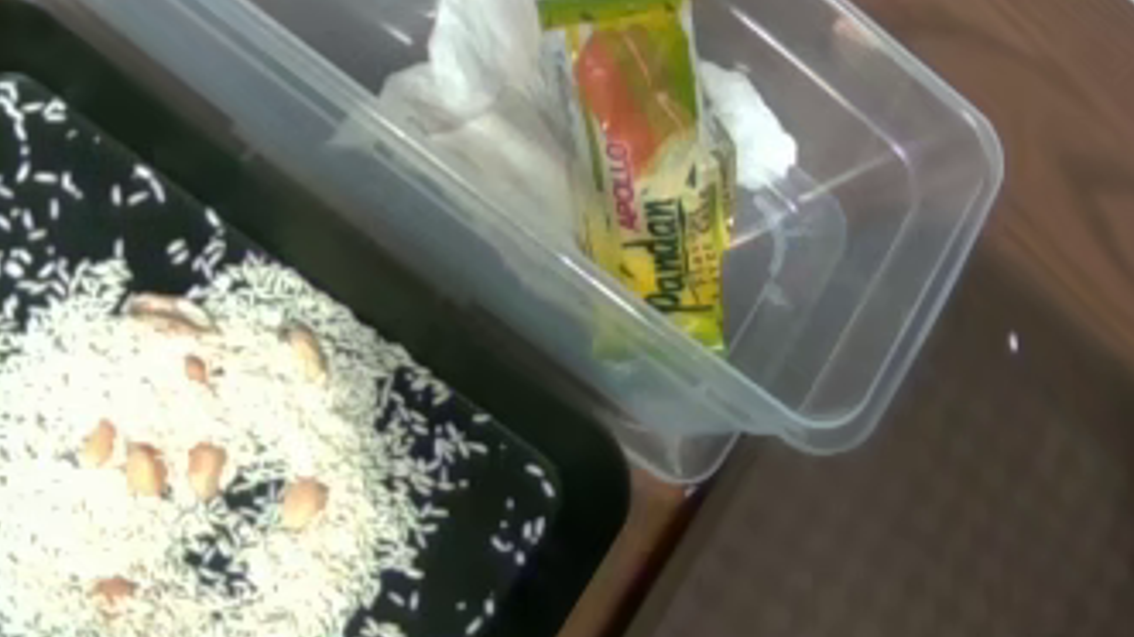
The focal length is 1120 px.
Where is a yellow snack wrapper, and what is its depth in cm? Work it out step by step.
Pixel: (656, 152)
Edges: (572, 184), (730, 155)
Apparent size = √((730 - 572)² + (184 - 155)²) = 161 px
Physical size ≈ 5.7 cm
Depth = focal length · physical size / apparent size = 1120 · 5.7 / 161 = 39.7 cm
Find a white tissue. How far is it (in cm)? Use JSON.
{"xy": [471, 101], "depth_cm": 40.4}
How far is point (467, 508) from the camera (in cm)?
39.4
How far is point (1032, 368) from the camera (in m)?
0.47
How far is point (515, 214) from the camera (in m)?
0.33
